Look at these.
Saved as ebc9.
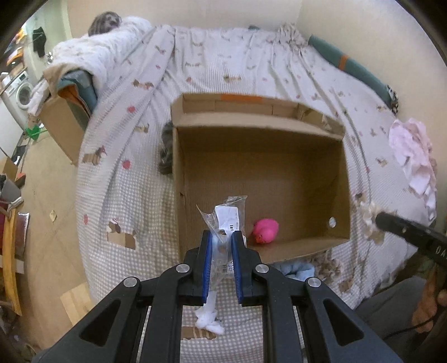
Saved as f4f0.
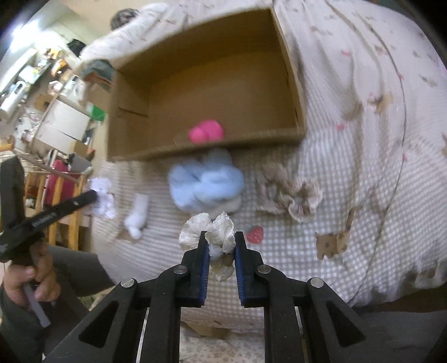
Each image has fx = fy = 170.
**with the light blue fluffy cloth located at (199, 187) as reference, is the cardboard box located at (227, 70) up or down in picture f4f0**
up

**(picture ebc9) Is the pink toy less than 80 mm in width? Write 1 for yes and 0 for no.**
1

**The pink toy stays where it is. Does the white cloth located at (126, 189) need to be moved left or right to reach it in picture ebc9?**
right

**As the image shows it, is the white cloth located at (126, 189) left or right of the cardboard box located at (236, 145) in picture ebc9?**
left

